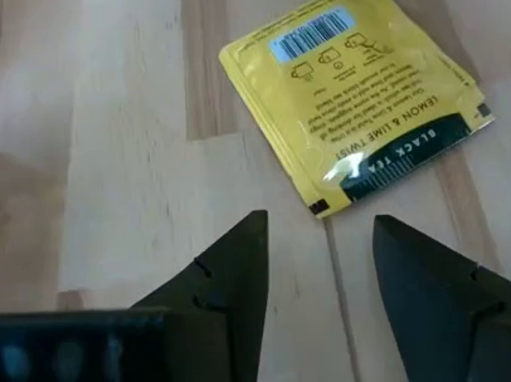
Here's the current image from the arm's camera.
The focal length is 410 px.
Q: Should you shift left or right to be lined up with the sachet at pixel (355, 93)?
A: Right, judging by the image.
Q: State the up/down offset of the sachet at pixel (355, 93) from the gripper's pointing line in the gripper's own frame.
A: 1.2 inches up.
Q: How deep is the sachet at pixel (355, 93) relative to the fingertips, in the gripper's pointing direction?
A: 1.3 inches ahead.
